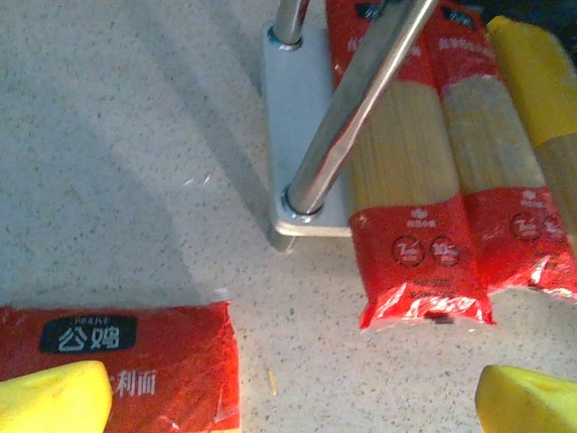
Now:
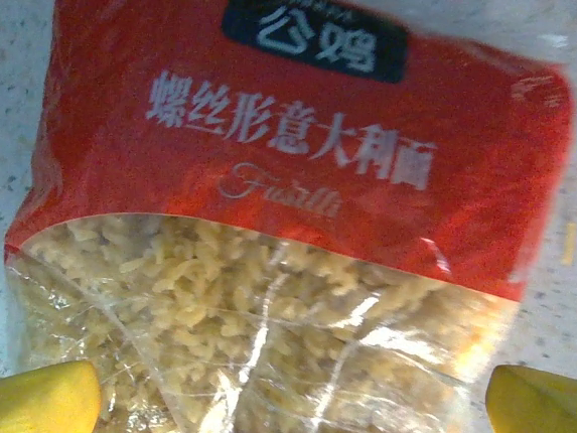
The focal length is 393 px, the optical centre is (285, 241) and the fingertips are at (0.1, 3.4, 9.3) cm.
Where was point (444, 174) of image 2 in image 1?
[163, 382]
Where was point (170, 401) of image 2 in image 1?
out of view
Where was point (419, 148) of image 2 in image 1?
[148, 374]
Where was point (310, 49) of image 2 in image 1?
[87, 345]
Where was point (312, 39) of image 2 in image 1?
[87, 340]
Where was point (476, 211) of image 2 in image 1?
[185, 393]
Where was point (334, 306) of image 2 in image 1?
out of view
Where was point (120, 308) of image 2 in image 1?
out of view
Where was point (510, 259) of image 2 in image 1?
[213, 410]
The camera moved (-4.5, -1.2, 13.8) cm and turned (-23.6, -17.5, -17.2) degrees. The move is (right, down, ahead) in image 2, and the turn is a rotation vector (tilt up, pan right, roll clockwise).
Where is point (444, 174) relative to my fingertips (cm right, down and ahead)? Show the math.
Match in image 1: (163, 382)
Lens distortion: small
Without the rotation = (163, 382) rotated by (23.6, 17.5, 17.2) degrees = (280, 192)
Disparity in x = 280 - 444 = -164 px
Pixels from centre = 280 - 285 = -5 px
Depth = (focal length × move right - pixels from centre × move ahead) / disparity = (393 × (-4.5) - (-5) × 13.8) / (-164) = (-1768.5 - (-69)) / (-164) = -1699.5 / (-164) = 10.4 cm
Right of the camera = (x - centre x) × depth / focal length = (444 - 285) × 10.4 / 393 = 4.2 cm
Down from the camera = (y - centre y) × depth / focal length = (174 - 241) × 10.4 / 393 = -1.8 cm
From the fingertips = (right, down, depth) - fingertips = (4.2, -1.8, 10.4) - (0.1, 3.4, 9.3) = (4.1, -5.2, 1.1) cm
Between the fingers? no
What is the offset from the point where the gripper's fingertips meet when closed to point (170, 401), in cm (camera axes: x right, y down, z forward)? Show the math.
Match in image 1: out of view, so can't triangulate
Depth by eye ≈ 11.7 cm
Right of the camera = (x - centre x) × depth / focal length = (170 - 285) × 11.7 / 393 = -3.4 cm
Down from the camera = (y - centre y) × depth / focal length = (401 - 241) × 11.7 / 393 = 4.8 cm
From the fingertips = (right, down, depth) - fingertips = (-3.4, 4.8, 11.7) - (0.1, 3.4, 9.3) = (-3.5, 1.4, 2.4) cm
Between the fingers? no
